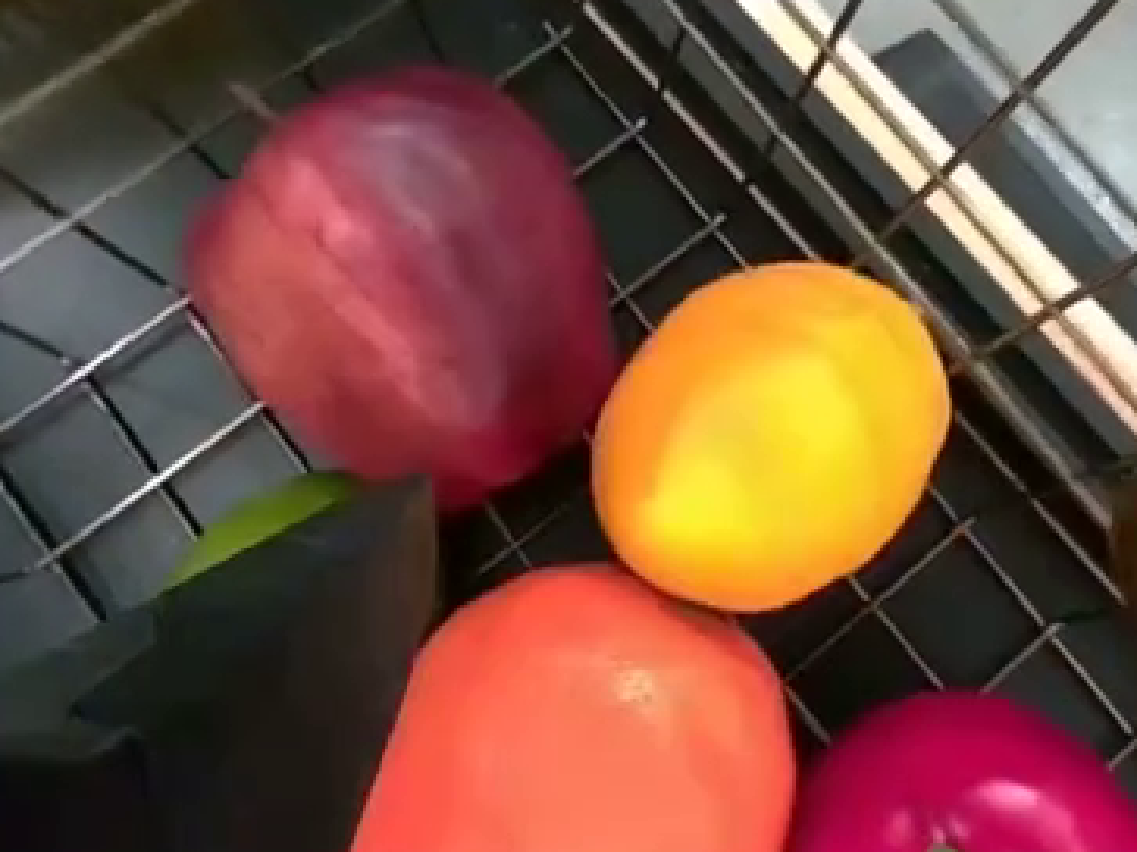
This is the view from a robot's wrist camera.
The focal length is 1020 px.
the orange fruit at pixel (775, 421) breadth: 5.1 cm
